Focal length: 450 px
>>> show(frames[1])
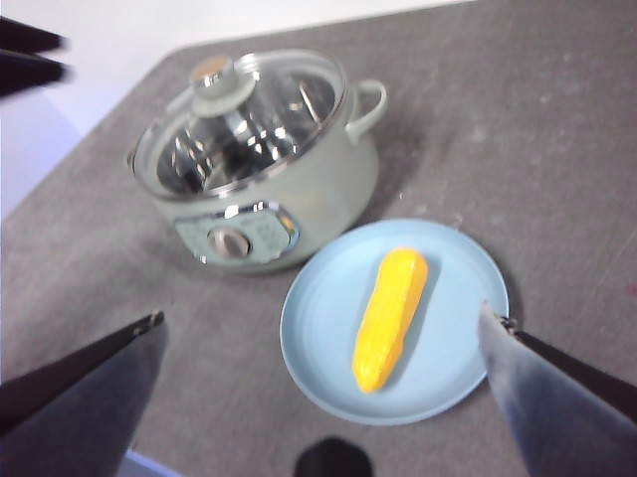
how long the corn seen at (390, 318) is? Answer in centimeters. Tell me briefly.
About 13.1 centimetres.
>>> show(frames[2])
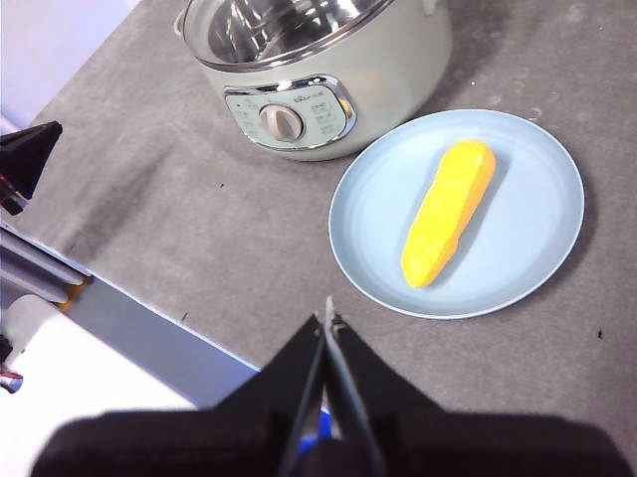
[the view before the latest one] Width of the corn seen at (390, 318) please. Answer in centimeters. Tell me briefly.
Close to 3.9 centimetres.
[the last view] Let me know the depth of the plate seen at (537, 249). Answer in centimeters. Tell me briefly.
Somewhere near 34.0 centimetres.
